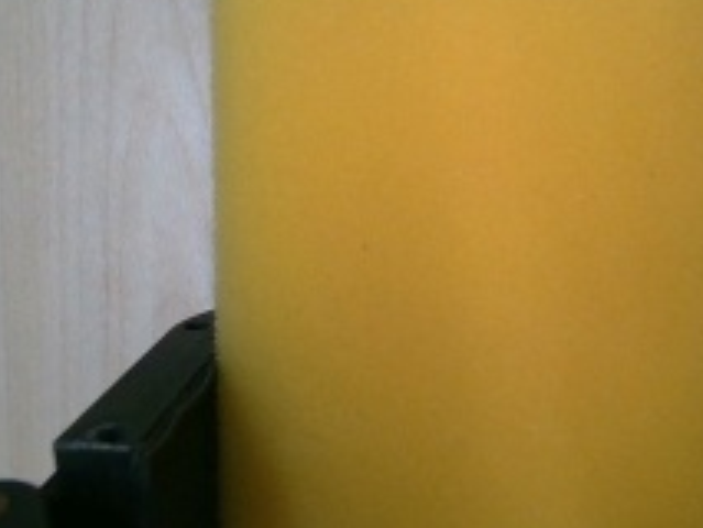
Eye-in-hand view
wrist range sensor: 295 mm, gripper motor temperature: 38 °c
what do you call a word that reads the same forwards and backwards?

a palindrome

Q: distance between the spot at pixel 467,160 and the point at 526,308?

0.015 m.

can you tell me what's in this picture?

a close-up of something plain and yellow-orange fills most of the view, with a black gripper part at the lower left and a pale wood-grain surface behind.

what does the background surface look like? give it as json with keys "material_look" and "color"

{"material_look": "wood grain", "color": "pale beige-grey"}

Need depth of the point at 526,308 from the camera.

0.063 m.

What's the distance to the spot at pixel 467,160 from the camera position?

0.066 m.

I'd like to know which is nearer the camera: the spot at pixel 480,153 or the spot at pixel 54,344.

The spot at pixel 480,153.

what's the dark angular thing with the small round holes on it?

it looks like part of the robot's own black gripper.

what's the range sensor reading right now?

295 mm

